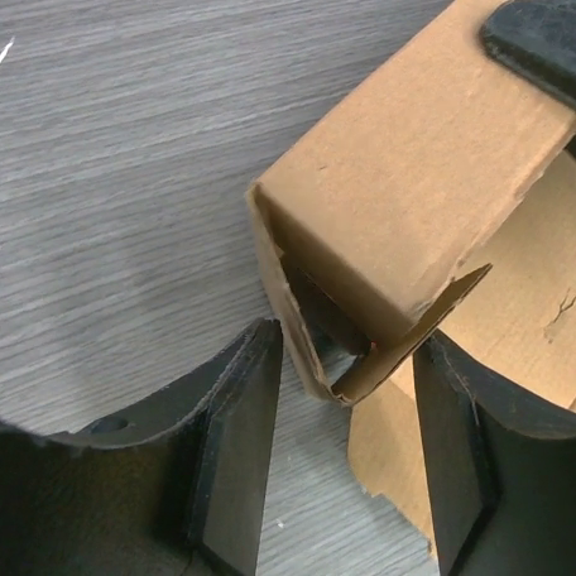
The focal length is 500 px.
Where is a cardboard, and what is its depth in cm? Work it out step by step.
Location: (388, 197)
Opposite edges: (377, 71), (517, 206)
Size in pixels = √((517 - 377)² + (206 - 71)²) = 194 px
Real size ≈ 4.9 cm
Depth = focal length · real size / size in pixels = 500 · 4.9 / 194 = 12.6 cm
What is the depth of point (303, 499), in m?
0.19
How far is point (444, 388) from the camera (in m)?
0.10
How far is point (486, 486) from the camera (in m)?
0.07
